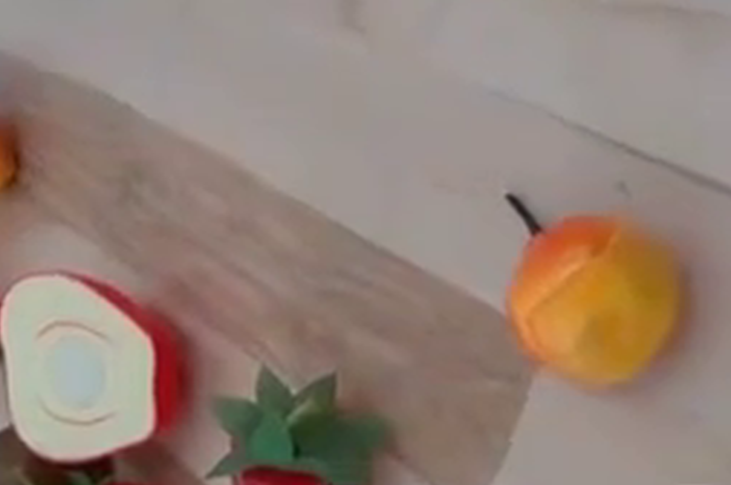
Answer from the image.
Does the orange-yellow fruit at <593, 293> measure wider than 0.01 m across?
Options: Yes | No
Yes
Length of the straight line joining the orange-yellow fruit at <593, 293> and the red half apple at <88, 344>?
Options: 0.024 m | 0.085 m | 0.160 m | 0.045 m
0.160 m
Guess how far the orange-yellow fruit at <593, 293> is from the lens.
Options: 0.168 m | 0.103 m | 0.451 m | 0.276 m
0.168 m
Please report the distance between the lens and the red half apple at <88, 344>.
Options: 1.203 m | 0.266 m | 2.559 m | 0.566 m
0.266 m
